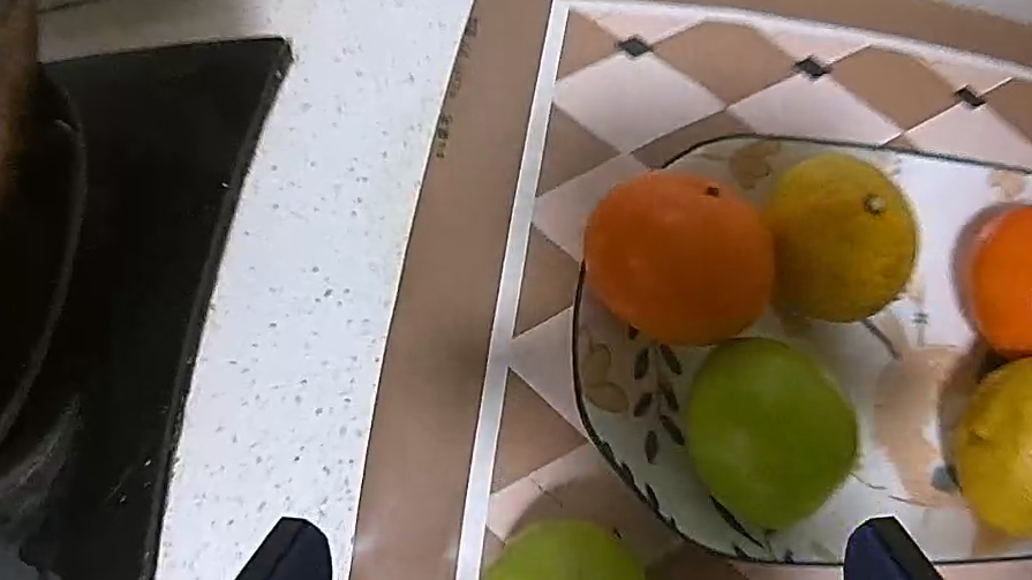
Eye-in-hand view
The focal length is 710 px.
In reality, the orange fruit @ (678, 253) is 0.060 m wide.
A gripper closing on the green apple @ (774, 439) needs an opening of about 0.058 m.
